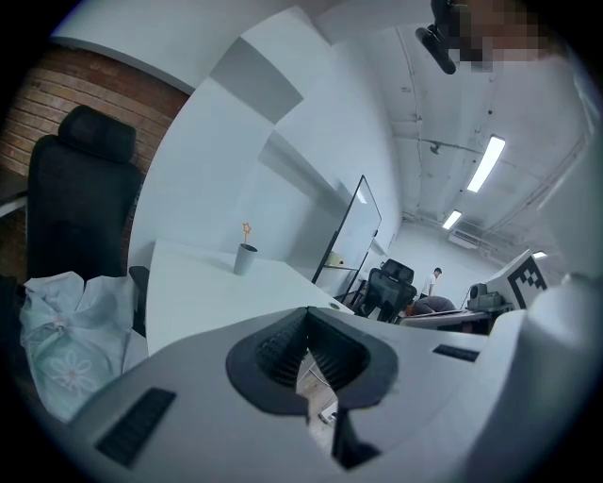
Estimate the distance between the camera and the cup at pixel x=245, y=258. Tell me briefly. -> Estimated at 53.3 centimeters.
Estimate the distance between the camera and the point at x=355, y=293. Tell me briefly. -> Estimated at 283.6 centimeters.
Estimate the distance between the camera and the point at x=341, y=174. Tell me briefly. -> Estimated at 117.9 centimeters.
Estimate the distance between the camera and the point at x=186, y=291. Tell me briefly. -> Estimated at 30.7 centimeters.
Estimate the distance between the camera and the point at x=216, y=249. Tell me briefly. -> Estimated at 65.5 centimeters.
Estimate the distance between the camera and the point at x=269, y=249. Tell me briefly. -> Estimated at 111.9 centimeters.
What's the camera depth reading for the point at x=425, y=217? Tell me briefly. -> Roughly 350.4 centimeters.
